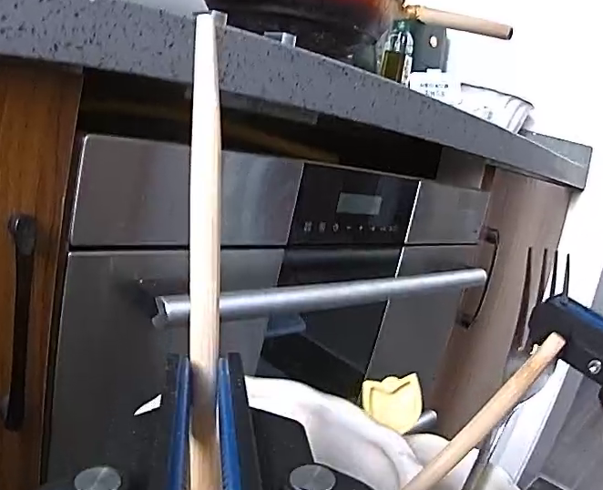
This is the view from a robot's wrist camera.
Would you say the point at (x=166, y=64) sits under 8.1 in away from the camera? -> Nope
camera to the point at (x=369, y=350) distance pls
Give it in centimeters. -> Relative to the camera, the point at (x=369, y=350) sits at a depth of 65.5 cm.
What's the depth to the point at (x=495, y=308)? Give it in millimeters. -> The point at (x=495, y=308) appears at a camera distance of 935 mm.
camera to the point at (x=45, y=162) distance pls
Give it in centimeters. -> The camera is separated from the point at (x=45, y=162) by 31.2 cm.
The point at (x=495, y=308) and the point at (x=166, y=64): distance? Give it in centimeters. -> The 3D distance between the point at (x=495, y=308) and the point at (x=166, y=64) comes to 77.6 cm.
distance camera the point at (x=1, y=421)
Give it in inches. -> Looking through the camera, the point at (x=1, y=421) is about 13.3 in away.
